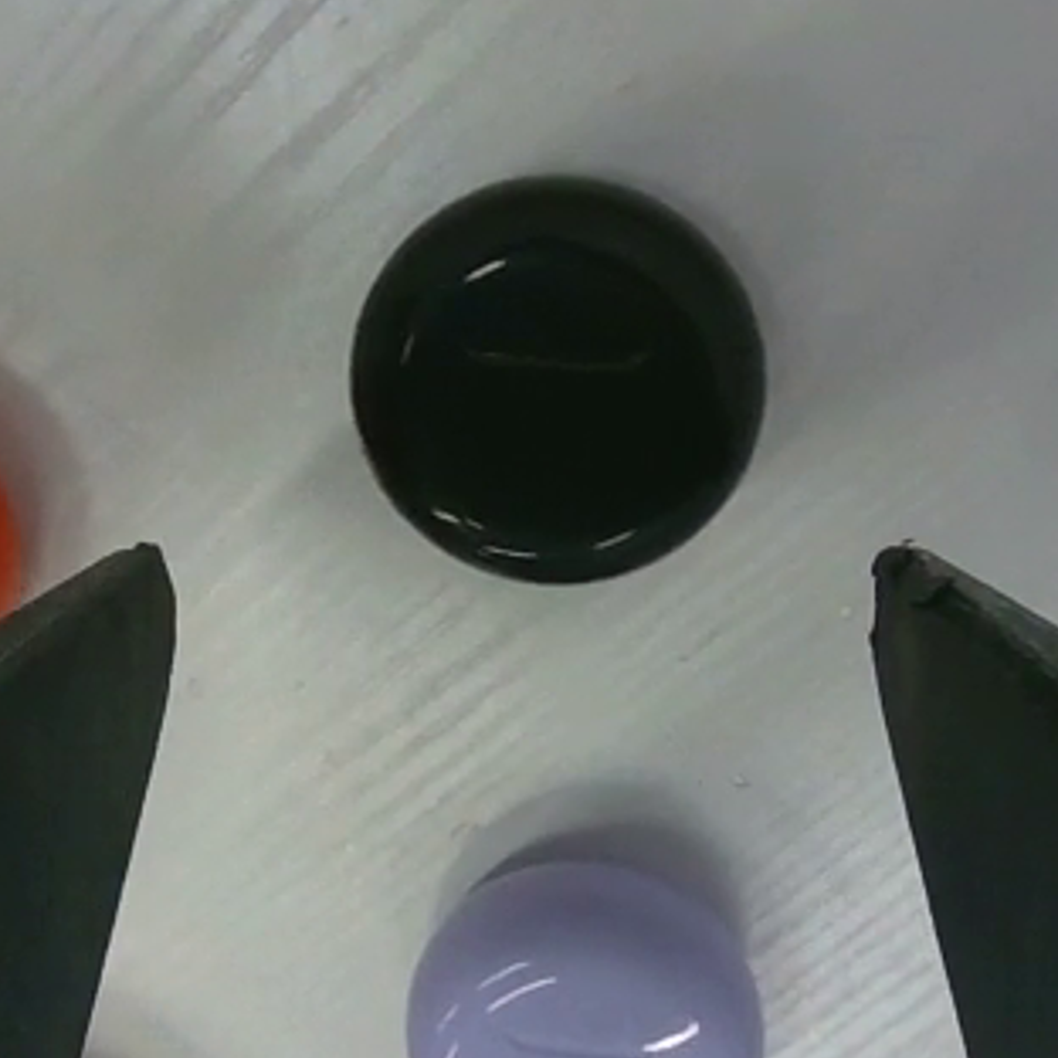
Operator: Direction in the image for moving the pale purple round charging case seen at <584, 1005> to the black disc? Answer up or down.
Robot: up
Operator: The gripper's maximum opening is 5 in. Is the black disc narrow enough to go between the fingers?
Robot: Yes.
